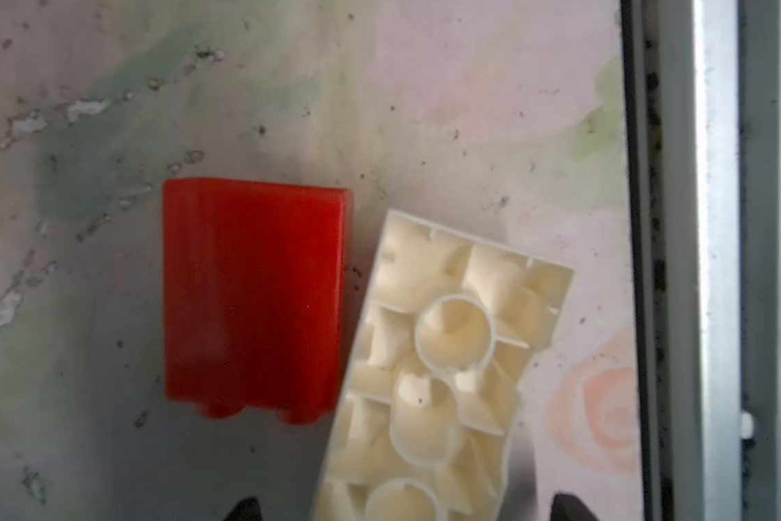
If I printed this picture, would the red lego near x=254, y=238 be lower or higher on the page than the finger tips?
In the picture, the red lego near x=254, y=238 appears higher than the finger tips.

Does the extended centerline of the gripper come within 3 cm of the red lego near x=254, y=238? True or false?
false

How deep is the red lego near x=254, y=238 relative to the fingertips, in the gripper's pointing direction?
1.1 cm in the pointing direction.

